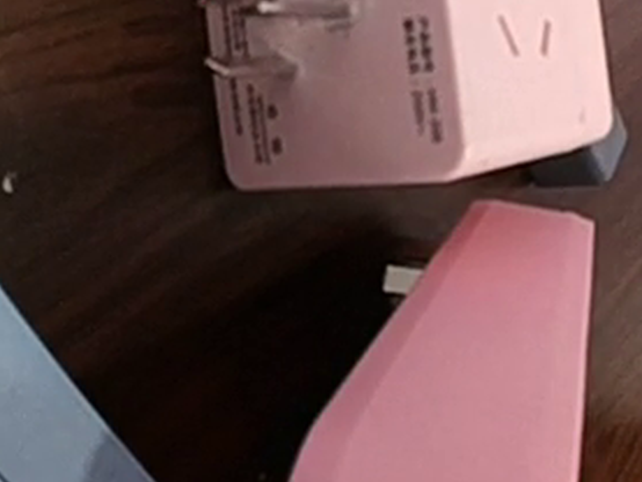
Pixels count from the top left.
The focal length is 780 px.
> Check which of point (121, 339) and point (527, 325) is farther from the camera.
Point (121, 339).
> Is point (177, 61) nearer to the camera than point (390, 418), or the other way round?
Point (390, 418).
> Give the depth of point (288, 205) relative to the camera.
~6.7 inches.
> Say the depth of point (24, 459).
~3.9 inches.
> At what distance from the camera does point (358, 33) appear?
~5.0 inches.
> Can you estimate how far point (288, 205) is from point (177, 61)?
~1.6 inches.
